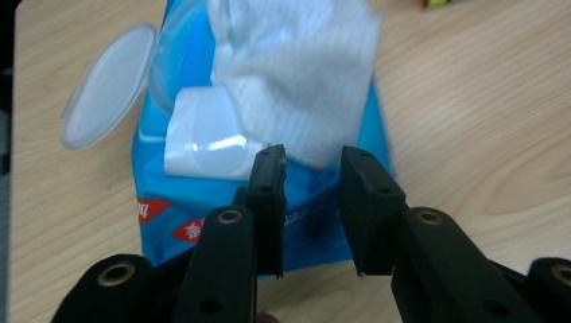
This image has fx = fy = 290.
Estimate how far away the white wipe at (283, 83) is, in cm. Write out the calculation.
True span ≈ 6.9 cm
Endpoints: (216, 83), (369, 83)
Span in pixels = 369 - 216 = 153 px
Depth = focal length × true span / span in pixels = 290 × 6.9 / 153 = 13.1 cm
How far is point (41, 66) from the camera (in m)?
0.30
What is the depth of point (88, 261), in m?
0.19
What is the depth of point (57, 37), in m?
0.31
